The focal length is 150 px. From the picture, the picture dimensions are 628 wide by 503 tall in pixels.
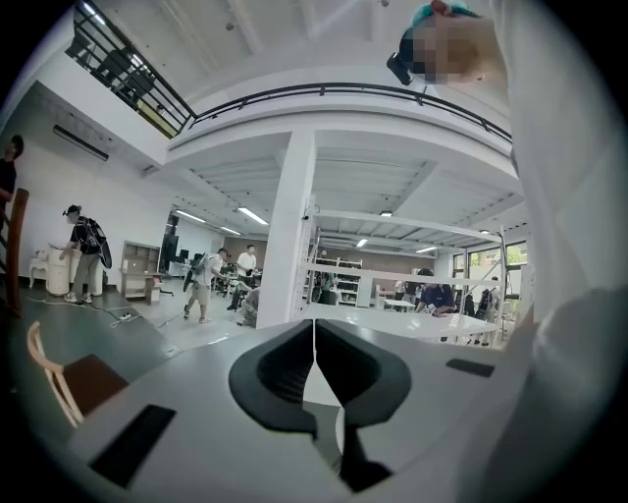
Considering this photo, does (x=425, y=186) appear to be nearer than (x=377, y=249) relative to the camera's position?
Yes

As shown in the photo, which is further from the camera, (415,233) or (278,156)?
(278,156)

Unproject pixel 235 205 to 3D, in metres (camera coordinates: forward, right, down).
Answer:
(3.684, -2.042, -1.144)

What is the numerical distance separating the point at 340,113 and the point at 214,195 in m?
3.212

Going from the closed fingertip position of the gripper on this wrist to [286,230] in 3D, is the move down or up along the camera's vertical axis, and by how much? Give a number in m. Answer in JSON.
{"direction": "up", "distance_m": 0.181}

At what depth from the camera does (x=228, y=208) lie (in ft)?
12.095

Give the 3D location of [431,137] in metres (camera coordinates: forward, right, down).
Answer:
(0.979, 1.137, -1.056)

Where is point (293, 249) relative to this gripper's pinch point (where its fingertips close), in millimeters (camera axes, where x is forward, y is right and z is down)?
(912, -131, -47)

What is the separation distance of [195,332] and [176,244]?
8.965ft

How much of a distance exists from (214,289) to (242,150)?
5.239 m

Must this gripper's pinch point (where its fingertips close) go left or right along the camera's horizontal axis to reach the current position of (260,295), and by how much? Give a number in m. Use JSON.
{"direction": "left", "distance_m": 0.376}

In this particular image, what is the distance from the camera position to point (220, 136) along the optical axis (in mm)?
1387

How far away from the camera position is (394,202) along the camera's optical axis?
2.667 metres

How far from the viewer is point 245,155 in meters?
1.619

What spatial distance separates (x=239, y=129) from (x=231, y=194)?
2.176 meters

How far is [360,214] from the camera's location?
1095mm

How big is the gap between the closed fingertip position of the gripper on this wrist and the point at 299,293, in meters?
1.016

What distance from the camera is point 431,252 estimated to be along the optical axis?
3638 millimetres

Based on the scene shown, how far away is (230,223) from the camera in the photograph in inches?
160.39

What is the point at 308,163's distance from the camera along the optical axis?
111.2cm

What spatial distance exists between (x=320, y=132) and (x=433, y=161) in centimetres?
140.6

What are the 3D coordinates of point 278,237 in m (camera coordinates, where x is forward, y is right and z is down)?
(1.050, -0.240, -0.078)

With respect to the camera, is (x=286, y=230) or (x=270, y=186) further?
(x=270, y=186)

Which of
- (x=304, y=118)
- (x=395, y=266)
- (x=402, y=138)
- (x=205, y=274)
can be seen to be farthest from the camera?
(x=395, y=266)

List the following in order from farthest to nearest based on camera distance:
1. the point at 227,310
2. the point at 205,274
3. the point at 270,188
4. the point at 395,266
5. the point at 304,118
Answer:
the point at 395,266, the point at 227,310, the point at 270,188, the point at 205,274, the point at 304,118

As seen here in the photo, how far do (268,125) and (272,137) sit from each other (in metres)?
0.166

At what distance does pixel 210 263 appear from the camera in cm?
246.9
